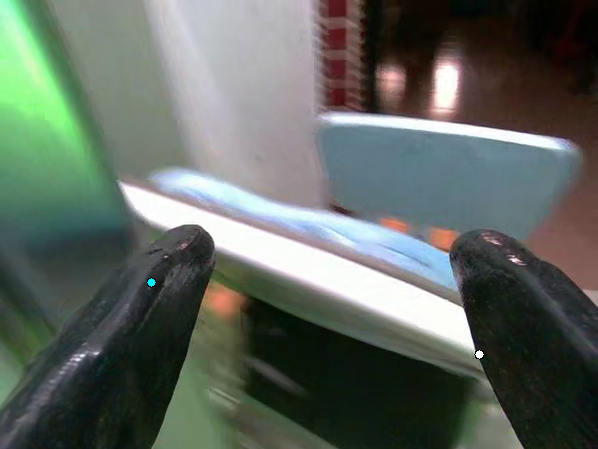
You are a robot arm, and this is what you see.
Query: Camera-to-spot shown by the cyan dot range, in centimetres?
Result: 7.0 cm
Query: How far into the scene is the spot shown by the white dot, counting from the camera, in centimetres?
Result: 8.7 cm
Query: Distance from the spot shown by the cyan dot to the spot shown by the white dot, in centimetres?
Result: 7.4 cm
